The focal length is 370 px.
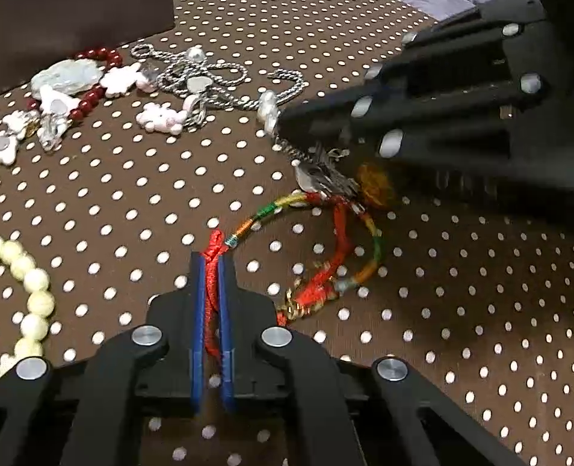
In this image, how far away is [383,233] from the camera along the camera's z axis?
0.490ft

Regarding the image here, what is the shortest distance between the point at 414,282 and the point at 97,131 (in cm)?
15.8

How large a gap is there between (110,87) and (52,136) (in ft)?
0.14

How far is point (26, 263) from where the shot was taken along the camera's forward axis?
11.1cm

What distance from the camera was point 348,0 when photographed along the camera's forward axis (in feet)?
0.90

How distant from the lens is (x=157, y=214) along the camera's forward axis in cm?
13.9

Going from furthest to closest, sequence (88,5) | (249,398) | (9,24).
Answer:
(88,5) → (9,24) → (249,398)

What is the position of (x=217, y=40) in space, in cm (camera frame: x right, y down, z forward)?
(-4.2, -12.3, 21.3)

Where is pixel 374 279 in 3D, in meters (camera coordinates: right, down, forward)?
(0.033, 0.018, 0.137)

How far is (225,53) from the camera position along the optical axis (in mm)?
204

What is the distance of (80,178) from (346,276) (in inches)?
4.63

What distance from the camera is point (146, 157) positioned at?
0.506 ft

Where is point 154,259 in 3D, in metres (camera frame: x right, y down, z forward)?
(-0.047, 0.010, 0.129)

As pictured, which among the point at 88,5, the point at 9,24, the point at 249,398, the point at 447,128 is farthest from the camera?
the point at 88,5

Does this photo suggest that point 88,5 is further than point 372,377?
Yes

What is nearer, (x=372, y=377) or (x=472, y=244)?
(x=372, y=377)

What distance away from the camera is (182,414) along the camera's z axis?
0.233ft

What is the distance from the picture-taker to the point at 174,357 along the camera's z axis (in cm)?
7.7

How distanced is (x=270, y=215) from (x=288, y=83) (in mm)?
89

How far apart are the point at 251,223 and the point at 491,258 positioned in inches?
4.24

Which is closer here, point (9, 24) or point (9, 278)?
point (9, 278)

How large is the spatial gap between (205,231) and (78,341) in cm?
6.2

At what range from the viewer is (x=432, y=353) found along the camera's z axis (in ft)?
0.41
